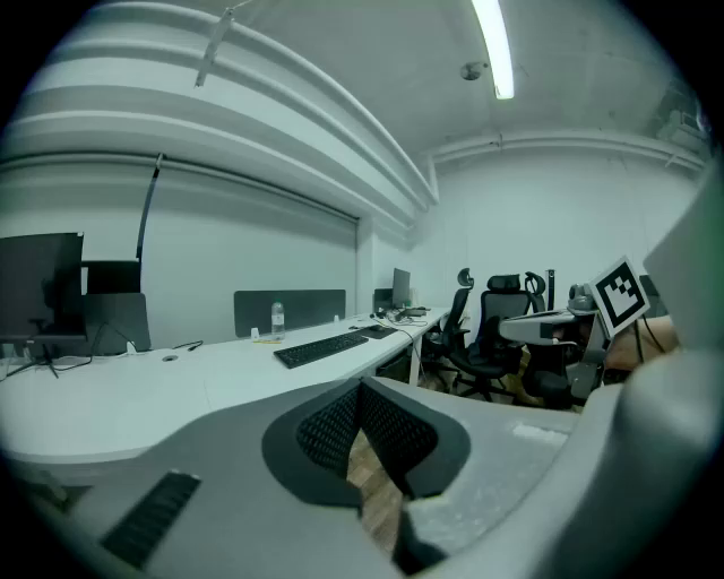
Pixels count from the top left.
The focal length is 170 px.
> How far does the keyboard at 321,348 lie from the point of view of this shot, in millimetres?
692 millimetres.
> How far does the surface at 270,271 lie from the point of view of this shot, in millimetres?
1129 millimetres.
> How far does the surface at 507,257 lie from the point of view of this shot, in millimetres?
1753 millimetres.
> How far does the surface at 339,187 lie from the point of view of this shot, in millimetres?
1344 millimetres.
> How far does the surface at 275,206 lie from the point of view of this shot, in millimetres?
1121 millimetres.
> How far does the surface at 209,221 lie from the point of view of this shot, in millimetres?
789 millimetres.
